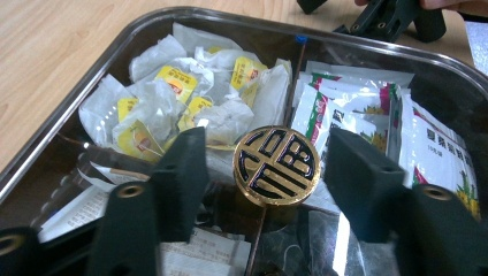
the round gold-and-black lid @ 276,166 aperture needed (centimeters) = 3.2
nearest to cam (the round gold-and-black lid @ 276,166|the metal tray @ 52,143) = round gold-and-black lid
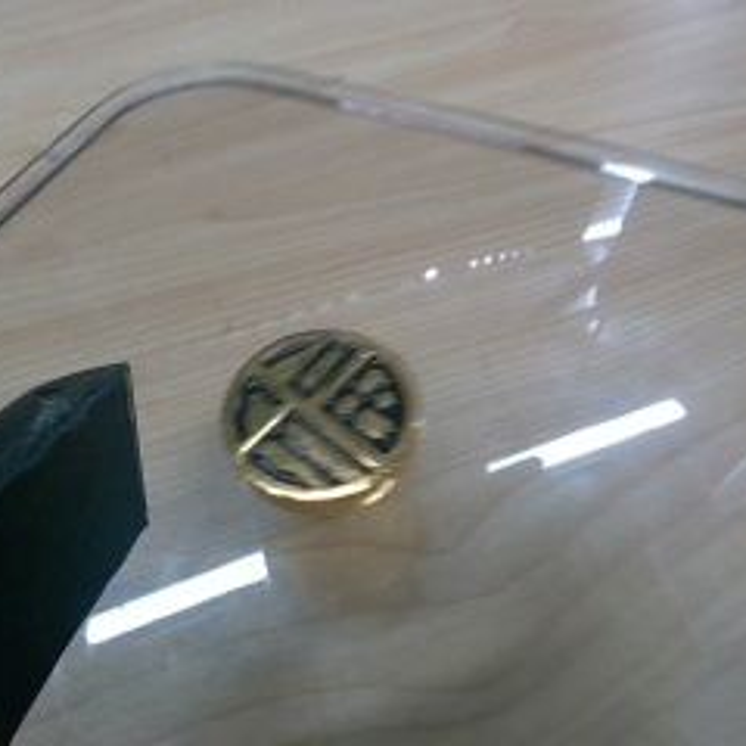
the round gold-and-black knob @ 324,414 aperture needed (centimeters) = 3.1
